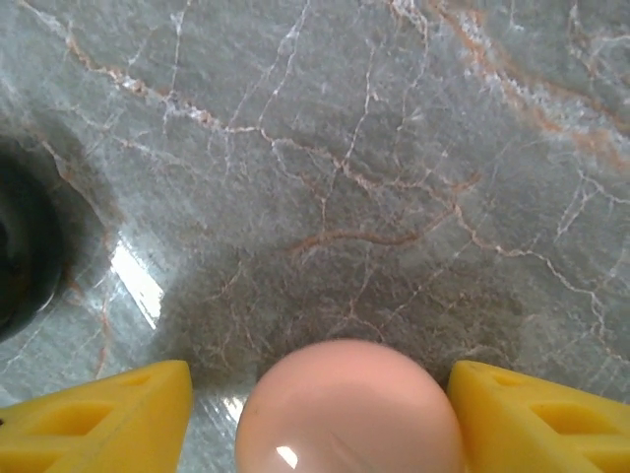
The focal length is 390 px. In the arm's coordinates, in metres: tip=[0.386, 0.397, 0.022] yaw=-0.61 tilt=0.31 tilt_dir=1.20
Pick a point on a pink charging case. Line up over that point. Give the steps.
Pink charging case: at (349, 409)
Spot straight below the gripper: (320, 378)
Gap right in the image ~ 0.008 m
Gap up in the image ~ 0.003 m
Image right, in the arm's axes = (cos(yaw), sin(yaw)) = (cos(-0.61), sin(-0.61)) = (0.820, -0.573)
Image up, in the arm's axes = (-sin(yaw), cos(yaw)) = (0.573, 0.820)
Move = gap right * image right + gap up * image up = 0.008 * (0.820, -0.573) + 0.003 * (0.573, 0.820) = (0.008, -0.002) m
Target = tip + move = (0.386, 0.397) + (0.008, -0.002) = (0.394, 0.395) m
Distance to move = sqrt(0.008**2 + (-0.002)**2) = 0.008 m
Lined up to begin with (within 0.02 m)? 0.008 < 0.02, so yes
